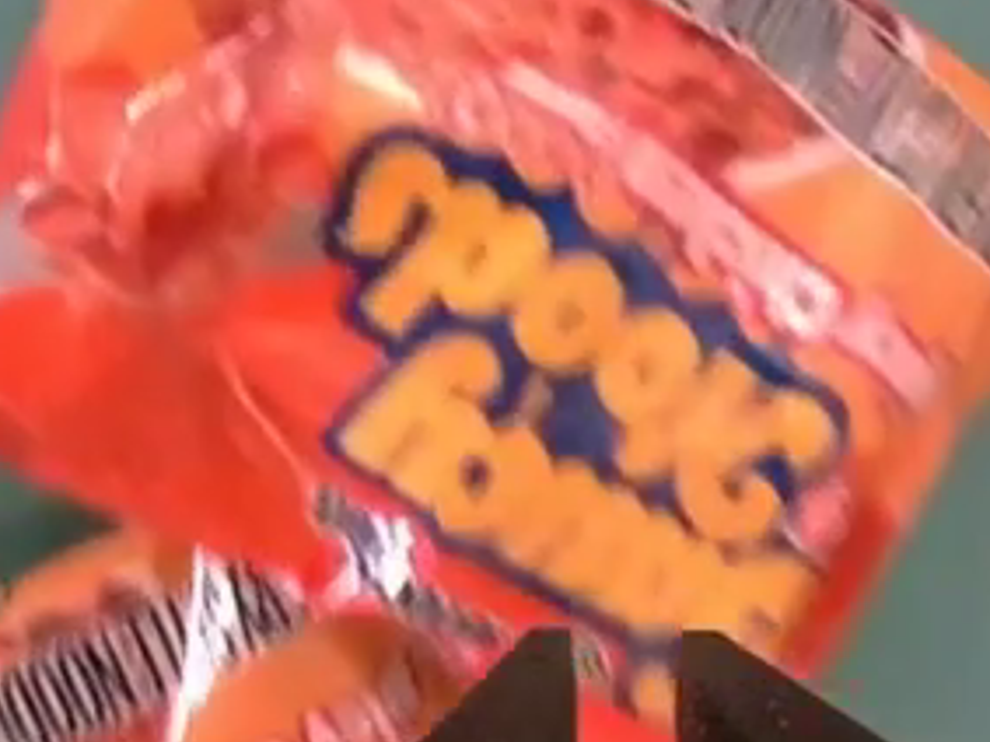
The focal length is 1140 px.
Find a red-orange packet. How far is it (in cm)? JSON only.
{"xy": [501, 292], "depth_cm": 14.4}
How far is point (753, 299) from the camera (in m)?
0.15
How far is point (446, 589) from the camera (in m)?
0.15
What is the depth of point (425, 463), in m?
0.15
